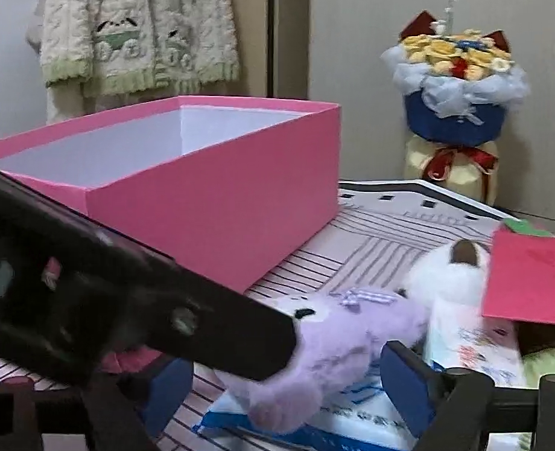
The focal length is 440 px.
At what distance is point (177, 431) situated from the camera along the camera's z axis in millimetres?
198

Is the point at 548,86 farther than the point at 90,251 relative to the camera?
Yes

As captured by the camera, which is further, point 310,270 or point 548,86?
point 548,86

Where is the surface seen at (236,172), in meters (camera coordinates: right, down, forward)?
(-0.024, -0.032, 0.267)

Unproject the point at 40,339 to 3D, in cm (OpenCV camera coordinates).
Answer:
(-3.5, 1.6, 5.8)

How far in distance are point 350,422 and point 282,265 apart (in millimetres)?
199

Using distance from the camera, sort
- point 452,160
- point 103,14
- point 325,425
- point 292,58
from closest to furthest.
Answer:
point 325,425
point 452,160
point 103,14
point 292,58

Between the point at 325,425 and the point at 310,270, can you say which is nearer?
the point at 325,425

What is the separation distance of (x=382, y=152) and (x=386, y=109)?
0.110m

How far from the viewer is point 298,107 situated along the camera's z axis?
428 millimetres

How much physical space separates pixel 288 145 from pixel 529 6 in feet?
2.800

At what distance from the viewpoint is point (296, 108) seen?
43.0cm

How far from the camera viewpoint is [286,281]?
335mm

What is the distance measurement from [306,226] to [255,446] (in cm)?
19.9

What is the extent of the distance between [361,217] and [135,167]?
0.795 ft

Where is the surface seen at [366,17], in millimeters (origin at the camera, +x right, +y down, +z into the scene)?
(216, -515, 1009)

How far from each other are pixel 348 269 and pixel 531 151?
788mm

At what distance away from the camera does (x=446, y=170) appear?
2.612 feet

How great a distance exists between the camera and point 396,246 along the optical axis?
398 millimetres

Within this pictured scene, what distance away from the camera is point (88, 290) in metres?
0.061

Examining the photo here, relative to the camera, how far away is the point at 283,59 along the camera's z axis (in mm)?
1278

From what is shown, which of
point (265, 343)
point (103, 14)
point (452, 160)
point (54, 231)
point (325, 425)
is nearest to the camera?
point (54, 231)

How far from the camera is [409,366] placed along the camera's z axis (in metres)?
0.111
